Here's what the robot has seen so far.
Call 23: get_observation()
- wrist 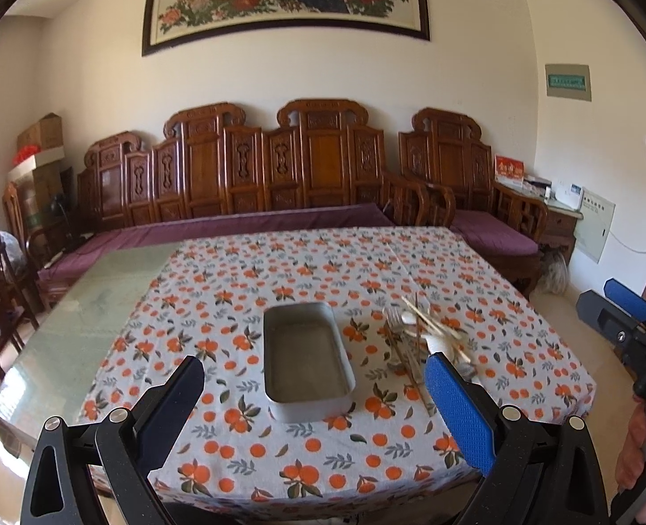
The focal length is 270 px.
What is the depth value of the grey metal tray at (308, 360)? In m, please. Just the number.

0.435

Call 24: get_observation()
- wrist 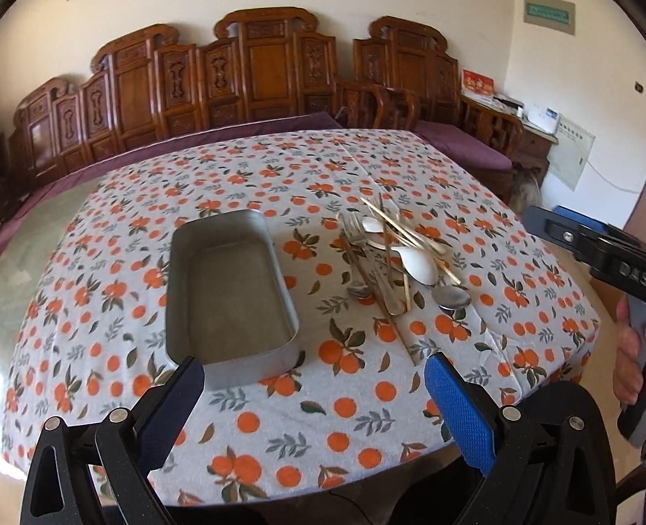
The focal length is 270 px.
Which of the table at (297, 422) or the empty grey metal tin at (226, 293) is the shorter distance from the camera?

table

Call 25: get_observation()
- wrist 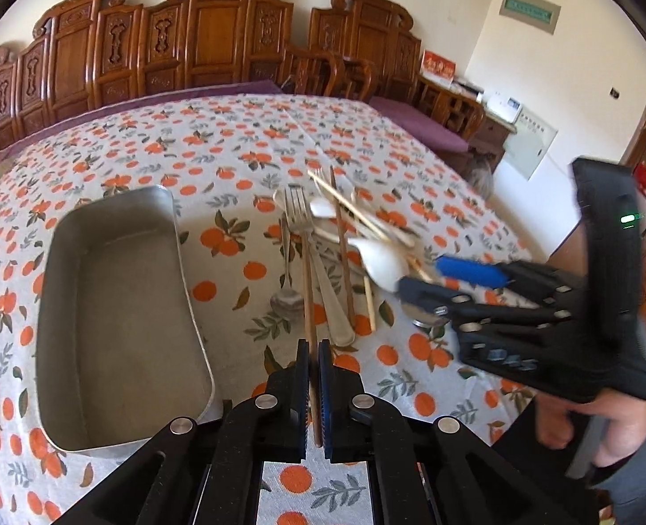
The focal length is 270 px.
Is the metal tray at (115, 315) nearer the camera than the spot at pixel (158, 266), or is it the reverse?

metal tray at (115, 315)

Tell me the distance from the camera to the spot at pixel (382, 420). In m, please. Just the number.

0.064

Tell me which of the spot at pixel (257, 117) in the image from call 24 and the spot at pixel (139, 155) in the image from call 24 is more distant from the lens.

spot at pixel (257, 117) in the image from call 24

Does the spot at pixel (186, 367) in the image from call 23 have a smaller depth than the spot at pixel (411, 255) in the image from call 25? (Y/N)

Y

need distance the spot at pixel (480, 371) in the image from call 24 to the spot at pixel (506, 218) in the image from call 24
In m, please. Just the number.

0.379

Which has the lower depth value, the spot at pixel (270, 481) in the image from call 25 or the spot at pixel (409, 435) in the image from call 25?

spot at pixel (409, 435) in the image from call 25

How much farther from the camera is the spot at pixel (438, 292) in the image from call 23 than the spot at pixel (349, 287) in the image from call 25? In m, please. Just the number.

0.361

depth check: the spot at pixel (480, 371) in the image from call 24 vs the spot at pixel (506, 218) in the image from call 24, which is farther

spot at pixel (506, 218) in the image from call 24

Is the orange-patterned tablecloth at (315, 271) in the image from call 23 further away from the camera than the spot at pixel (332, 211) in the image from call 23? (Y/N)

N

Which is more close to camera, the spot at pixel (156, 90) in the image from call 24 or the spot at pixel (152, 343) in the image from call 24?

spot at pixel (152, 343) in the image from call 24

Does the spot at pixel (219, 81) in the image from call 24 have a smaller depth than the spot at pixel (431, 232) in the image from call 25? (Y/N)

N

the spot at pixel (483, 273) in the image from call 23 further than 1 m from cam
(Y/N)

N

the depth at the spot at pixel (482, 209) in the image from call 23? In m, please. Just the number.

1.613

